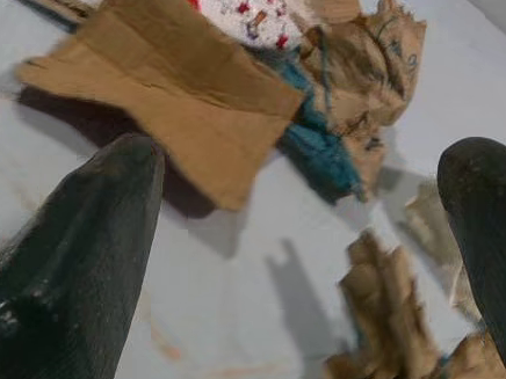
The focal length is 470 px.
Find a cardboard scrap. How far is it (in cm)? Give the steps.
Location: (147, 56)
Endpoints: (84, 24), (273, 144)
Size in pixels = √((273 - 84)² + (144 - 24)²) = 224 px
True size ≈ 10.8 cm
Depth = focal length · true size / size in pixels = 470 · 10.8 / 224 = 22.7 cm
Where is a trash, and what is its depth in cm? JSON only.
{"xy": [397, 374], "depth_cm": 17.0}
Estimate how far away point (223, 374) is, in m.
0.162
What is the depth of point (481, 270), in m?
0.085
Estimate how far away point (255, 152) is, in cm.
23.5
